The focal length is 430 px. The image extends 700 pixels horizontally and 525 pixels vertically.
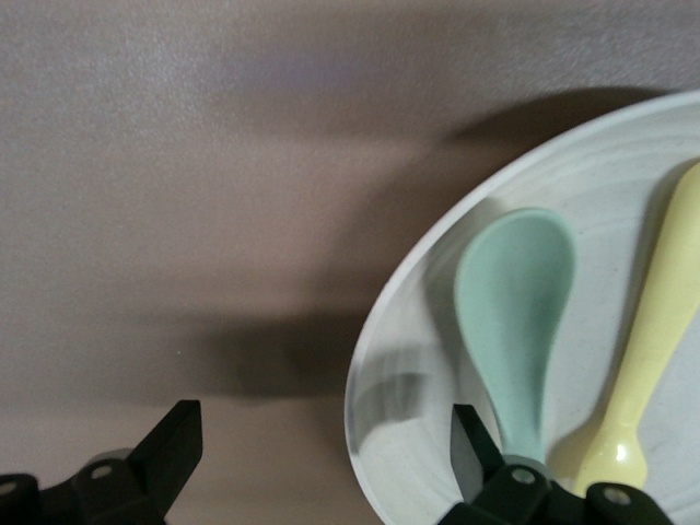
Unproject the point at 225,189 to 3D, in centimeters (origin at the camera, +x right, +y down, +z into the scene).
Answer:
(-4.0, -2.4, 13.2)

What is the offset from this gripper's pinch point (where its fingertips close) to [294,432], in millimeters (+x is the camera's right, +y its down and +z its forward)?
(-14, 5, 8)

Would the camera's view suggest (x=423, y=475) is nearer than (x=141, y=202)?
No

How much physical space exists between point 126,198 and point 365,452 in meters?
0.122

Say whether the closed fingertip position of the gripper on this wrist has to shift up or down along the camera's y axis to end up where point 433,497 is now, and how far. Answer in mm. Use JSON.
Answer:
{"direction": "down", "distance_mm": 36}

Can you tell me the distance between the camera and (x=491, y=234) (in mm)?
130

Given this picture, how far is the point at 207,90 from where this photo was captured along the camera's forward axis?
0.394ft

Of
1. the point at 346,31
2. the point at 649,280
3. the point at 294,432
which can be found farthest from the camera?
the point at 294,432

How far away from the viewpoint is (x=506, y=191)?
0.427 ft

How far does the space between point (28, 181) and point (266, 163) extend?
2.90 inches

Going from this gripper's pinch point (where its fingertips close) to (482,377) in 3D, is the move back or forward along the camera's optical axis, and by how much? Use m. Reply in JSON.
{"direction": "back", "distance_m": 0.018}

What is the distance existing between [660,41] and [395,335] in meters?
0.116

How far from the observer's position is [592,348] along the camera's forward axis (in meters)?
0.157

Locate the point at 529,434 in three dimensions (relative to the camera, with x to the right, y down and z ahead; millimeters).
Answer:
(63, 60, 150)

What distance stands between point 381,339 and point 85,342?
0.352 feet

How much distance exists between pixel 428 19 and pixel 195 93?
6.8cm

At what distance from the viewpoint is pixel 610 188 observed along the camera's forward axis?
5.21 inches

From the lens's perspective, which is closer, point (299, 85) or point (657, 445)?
point (299, 85)

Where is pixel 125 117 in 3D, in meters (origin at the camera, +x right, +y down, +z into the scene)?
(-0.067, -0.044, 0.123)

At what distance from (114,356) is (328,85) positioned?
123 millimetres

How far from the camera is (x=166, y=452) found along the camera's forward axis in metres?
0.125

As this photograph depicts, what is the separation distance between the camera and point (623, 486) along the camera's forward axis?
10.1 centimetres

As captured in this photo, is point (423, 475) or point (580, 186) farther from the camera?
point (423, 475)

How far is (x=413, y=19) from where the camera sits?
11.4cm

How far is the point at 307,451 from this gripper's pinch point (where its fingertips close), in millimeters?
21

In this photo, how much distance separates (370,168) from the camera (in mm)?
130

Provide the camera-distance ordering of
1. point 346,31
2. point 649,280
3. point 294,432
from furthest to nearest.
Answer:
point 294,432 > point 649,280 > point 346,31
